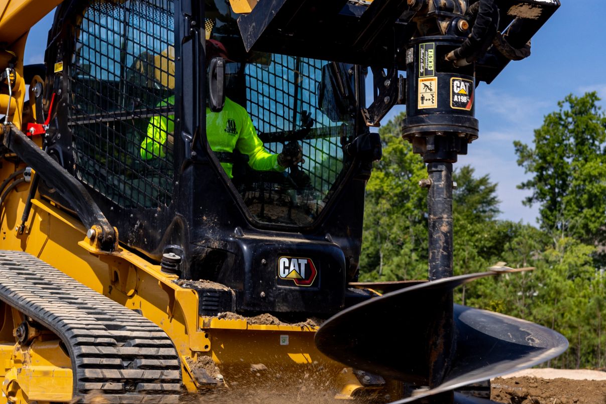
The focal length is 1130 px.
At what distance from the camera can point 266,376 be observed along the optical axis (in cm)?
708

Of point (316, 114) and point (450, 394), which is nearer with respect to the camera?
point (450, 394)

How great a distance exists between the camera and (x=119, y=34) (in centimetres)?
807

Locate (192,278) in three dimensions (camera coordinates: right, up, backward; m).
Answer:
(-0.69, -0.48, -7.19)

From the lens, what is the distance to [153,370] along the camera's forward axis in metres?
6.68

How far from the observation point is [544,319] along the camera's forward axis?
27255 millimetres

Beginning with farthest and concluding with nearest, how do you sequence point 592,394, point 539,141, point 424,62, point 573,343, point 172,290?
point 539,141
point 573,343
point 592,394
point 172,290
point 424,62

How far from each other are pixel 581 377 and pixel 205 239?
1104 centimetres

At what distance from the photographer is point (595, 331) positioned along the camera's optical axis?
2638 cm

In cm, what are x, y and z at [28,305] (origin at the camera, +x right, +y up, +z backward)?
(-171, -64, -718)

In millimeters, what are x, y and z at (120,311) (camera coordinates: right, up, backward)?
(-1146, -689, -7233)

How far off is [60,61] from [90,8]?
1.85 ft

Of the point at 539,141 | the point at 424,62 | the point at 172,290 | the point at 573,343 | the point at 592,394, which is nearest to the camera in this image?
the point at 424,62

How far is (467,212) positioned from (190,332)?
48.6m

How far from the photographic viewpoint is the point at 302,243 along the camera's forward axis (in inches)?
286

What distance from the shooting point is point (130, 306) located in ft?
25.2

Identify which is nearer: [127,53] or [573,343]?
[127,53]

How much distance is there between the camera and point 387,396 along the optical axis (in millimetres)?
7128

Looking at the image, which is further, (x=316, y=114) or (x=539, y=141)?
(x=539, y=141)

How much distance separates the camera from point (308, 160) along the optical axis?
7767mm

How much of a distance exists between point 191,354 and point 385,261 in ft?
104

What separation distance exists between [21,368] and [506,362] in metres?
3.28

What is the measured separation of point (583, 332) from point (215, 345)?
20827 mm
